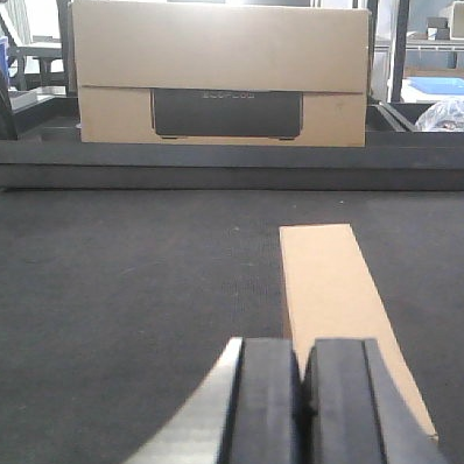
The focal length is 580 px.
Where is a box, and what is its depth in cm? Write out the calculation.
Position in the image: (190, 74)
Edge pixels: (77, 70), (366, 77)
Apparent span = sqrt((366 - 77)^2 + (77 - 70)^2) = 289 px
True span ≈ 46.2 cm
Depth = focal length * true span / apparent span = 580 * 46.2 / 289 = 92.7 cm
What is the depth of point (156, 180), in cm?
94.3
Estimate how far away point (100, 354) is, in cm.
52.4
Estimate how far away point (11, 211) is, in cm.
85.3
